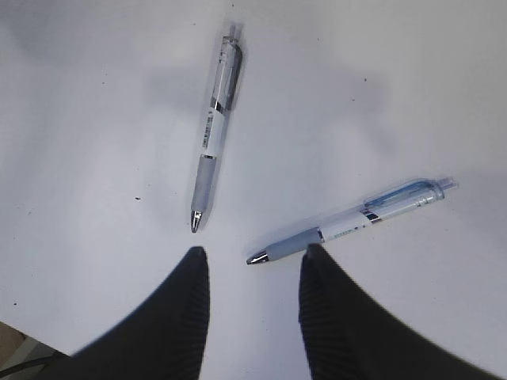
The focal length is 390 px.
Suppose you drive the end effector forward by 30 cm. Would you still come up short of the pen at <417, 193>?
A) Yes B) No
B
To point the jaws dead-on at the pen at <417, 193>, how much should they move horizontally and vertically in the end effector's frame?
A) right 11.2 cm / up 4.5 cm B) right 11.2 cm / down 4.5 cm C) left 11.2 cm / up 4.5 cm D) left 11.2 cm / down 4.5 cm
B
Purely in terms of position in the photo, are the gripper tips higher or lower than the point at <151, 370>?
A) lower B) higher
B
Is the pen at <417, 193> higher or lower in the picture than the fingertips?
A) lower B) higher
B
